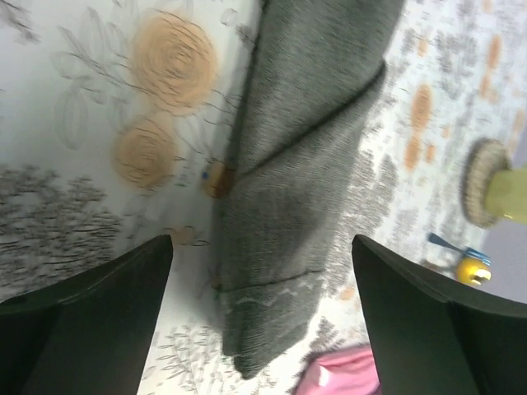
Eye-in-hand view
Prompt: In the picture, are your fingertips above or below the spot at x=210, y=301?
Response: above

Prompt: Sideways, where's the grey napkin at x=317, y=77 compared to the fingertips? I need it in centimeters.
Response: right: 2.8 centimeters

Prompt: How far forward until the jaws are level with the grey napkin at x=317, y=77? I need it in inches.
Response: about 2.7 inches

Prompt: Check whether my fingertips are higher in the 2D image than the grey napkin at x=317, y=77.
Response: no

